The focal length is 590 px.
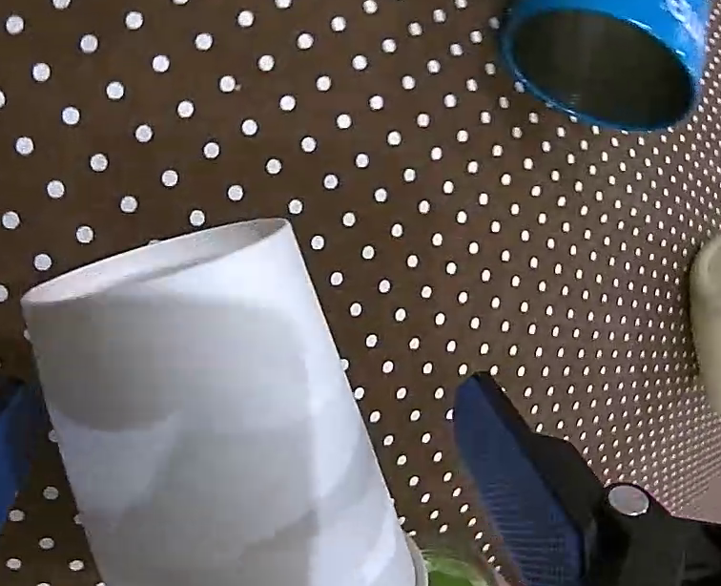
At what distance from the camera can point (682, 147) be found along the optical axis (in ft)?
0.845

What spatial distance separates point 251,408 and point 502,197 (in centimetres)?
12.4

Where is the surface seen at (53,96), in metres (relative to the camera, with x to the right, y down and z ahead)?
(-0.060, -0.039, 0.101)

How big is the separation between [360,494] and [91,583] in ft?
0.283

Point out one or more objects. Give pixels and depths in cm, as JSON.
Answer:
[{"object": "dotted brown tablecloth", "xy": [54, 18], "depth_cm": 9.7}, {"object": "white paper cup", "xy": [226, 476], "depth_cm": 8.3}]

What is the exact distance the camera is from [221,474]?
8.3 centimetres

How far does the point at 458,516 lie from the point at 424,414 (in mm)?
53

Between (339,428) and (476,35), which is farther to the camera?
(476,35)

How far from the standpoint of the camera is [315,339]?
94 mm

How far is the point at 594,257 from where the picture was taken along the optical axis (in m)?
0.221

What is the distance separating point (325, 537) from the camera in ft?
0.296

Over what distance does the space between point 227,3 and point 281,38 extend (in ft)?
0.052

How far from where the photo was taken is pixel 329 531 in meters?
0.091

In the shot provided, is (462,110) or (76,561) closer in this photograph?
(76,561)

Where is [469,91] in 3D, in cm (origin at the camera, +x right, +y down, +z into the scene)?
(3.4, -5.8, 16.5)

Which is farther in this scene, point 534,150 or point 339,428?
point 534,150

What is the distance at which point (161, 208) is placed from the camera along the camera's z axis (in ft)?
0.396

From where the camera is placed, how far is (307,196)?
141 mm
